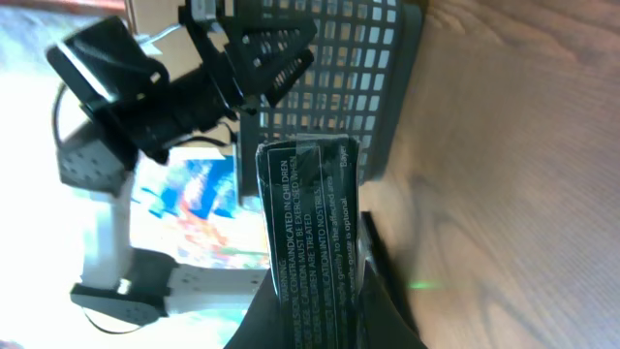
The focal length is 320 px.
Input: how much further back is the spot at pixel (521, 212) compared to the spot at pixel (344, 274)
(Unit: cm) Number only.
Output: 19.7
Input: depth from camera for the spot at pixel (88, 40)
(Unit: cm) Number only.
Output: 25.9
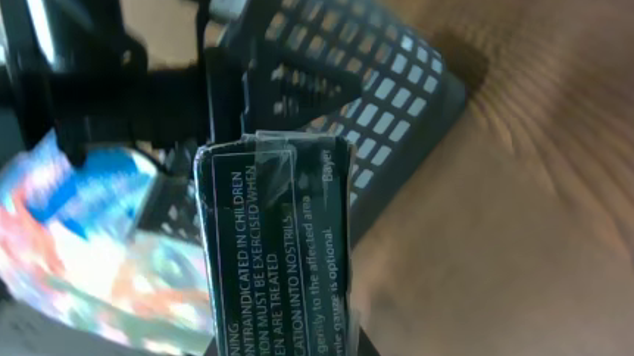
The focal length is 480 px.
Input: depth from camera for the spot at pixel (509, 119)
(Unit: cm) Number only.
Output: 48.4
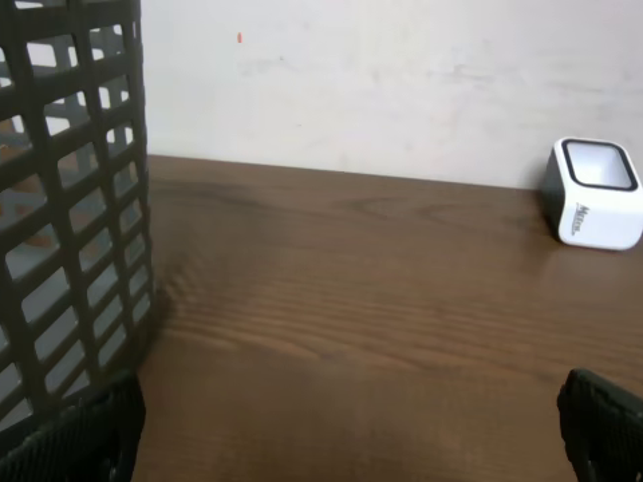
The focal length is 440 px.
Input: depth from camera for the spot at pixel (594, 67)
(Unit: cm) Number only.
Output: 50.8
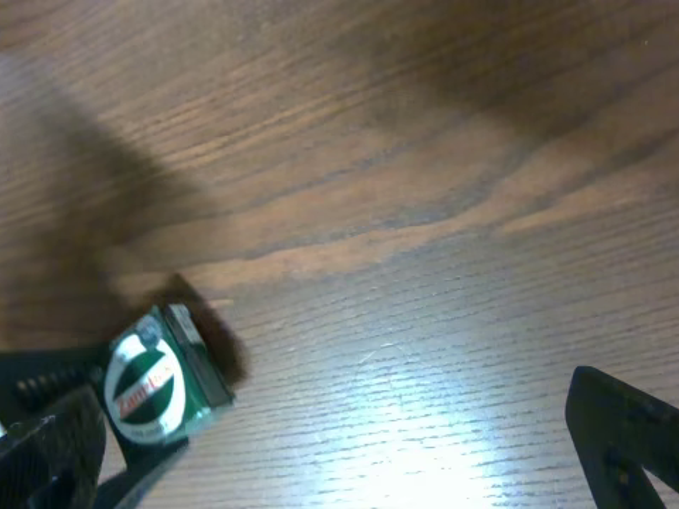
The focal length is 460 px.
Input: depth from camera for the spot at pixel (652, 69)
(Unit: cm) Number only.
Output: 18.9
